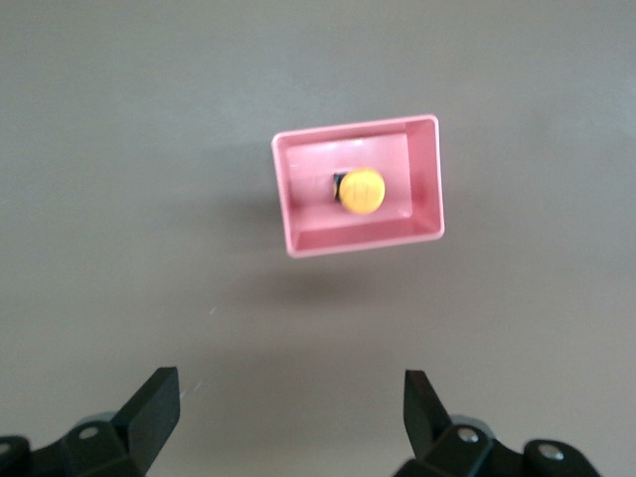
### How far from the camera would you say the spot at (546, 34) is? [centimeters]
~39.3 centimeters.

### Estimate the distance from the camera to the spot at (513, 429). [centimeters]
~48.5 centimeters.

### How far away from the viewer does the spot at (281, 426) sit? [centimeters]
~46.2 centimeters.

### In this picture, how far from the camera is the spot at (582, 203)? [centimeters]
~43.2 centimeters.

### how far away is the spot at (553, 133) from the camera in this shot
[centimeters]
~41.4 centimeters.

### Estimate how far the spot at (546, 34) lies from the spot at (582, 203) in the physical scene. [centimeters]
~18.6 centimeters.

